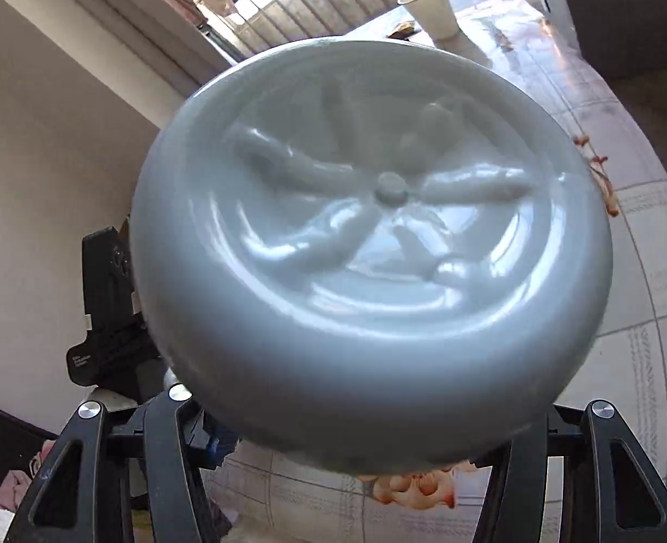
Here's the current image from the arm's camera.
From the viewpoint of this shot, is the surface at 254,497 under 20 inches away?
yes
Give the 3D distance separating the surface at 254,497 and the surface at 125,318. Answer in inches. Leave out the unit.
7.8
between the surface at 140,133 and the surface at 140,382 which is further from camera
surface at 140,133
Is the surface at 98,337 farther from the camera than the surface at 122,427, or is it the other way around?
surface at 98,337
